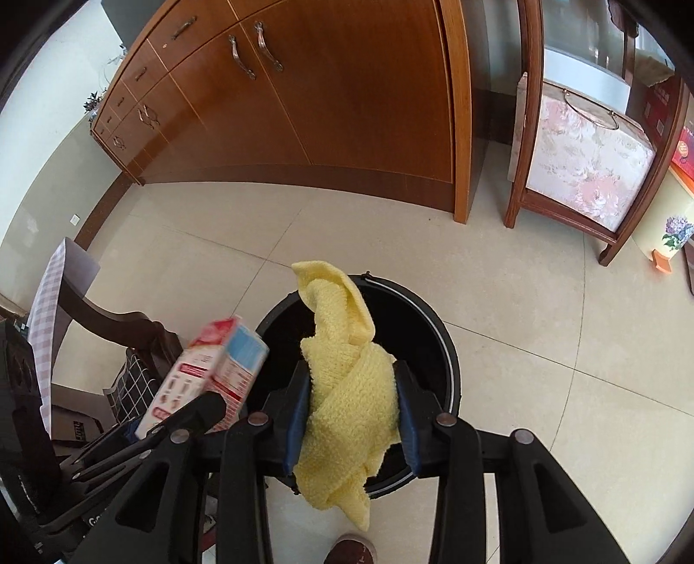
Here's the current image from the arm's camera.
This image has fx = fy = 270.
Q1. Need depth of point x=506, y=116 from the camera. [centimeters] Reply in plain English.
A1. The camera sees point x=506, y=116 at a depth of 57.6 centimeters.

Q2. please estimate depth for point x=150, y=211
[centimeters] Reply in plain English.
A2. From the lens, point x=150, y=211 is about 117.2 centimeters away.

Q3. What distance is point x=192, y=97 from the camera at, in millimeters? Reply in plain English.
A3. The distance between the lens and point x=192, y=97 is 522 millimeters.

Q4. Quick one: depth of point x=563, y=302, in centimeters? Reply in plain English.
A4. The distance between the lens and point x=563, y=302 is 42.8 centimeters.

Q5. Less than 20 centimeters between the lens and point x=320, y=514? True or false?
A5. False

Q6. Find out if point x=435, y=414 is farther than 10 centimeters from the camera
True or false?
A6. False

